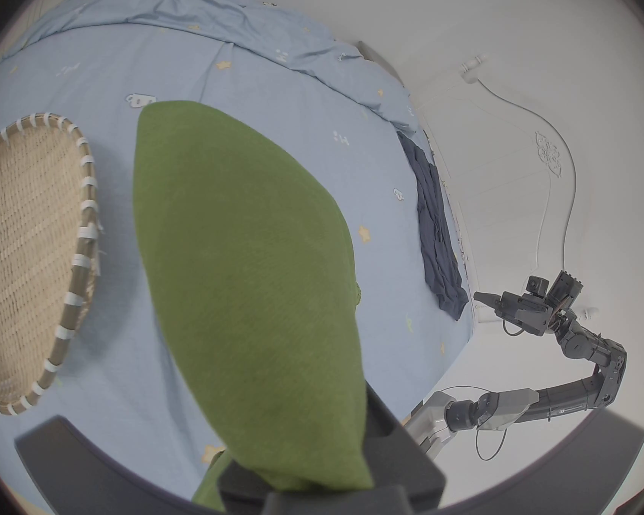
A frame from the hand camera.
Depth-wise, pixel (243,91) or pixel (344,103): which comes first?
Pixel (243,91)
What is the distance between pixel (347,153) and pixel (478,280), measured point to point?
85.2 cm
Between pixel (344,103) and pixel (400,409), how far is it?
81.5 cm
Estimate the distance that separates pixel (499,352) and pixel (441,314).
52.2 cm
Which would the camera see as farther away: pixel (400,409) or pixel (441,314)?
Pixel (441,314)
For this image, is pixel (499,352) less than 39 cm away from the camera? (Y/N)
N
